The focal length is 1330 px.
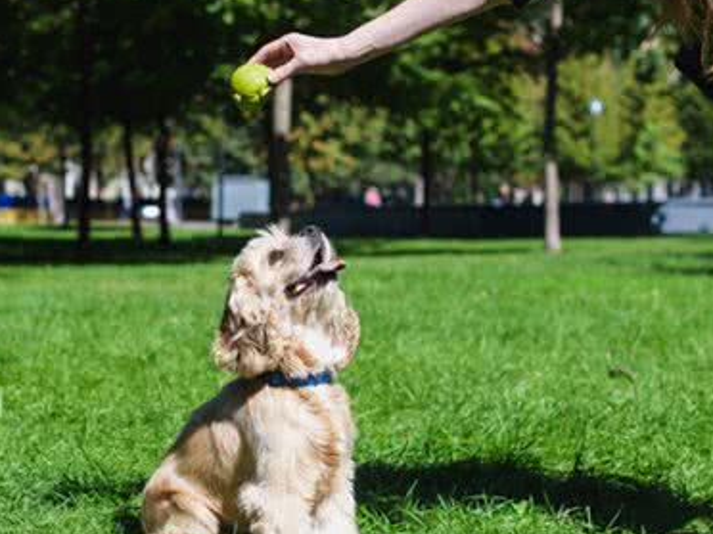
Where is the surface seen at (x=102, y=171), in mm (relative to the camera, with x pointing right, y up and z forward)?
(-13275, 5009, 69576)

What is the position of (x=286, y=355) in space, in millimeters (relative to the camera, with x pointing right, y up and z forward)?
(-229, -289, 4362)

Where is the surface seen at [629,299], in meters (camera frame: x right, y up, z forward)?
(2.73, -0.33, 13.32)

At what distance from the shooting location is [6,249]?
31918 millimetres

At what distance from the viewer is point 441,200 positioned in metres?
79.5

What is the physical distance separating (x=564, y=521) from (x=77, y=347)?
5372 mm

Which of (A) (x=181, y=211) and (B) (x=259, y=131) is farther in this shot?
(A) (x=181, y=211)

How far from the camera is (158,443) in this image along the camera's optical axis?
6.23m

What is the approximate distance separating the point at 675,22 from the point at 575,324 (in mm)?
7092

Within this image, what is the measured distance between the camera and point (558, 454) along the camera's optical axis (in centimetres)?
593

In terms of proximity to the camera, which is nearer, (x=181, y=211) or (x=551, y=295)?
(x=551, y=295)

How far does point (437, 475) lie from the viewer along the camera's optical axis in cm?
556

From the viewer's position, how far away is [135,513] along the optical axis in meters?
5.07

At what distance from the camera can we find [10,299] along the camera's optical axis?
1441 centimetres

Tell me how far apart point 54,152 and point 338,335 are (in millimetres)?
61038

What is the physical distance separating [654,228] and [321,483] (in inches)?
1662

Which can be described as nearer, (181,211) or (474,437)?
(474,437)

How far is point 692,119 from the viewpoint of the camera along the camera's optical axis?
64394 mm

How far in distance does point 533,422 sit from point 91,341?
435 cm

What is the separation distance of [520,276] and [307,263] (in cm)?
1302

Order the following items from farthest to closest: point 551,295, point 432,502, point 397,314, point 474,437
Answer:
point 551,295 > point 397,314 > point 474,437 > point 432,502

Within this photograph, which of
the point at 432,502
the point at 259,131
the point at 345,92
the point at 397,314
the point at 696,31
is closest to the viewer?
the point at 696,31

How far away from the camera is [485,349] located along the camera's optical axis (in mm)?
9144
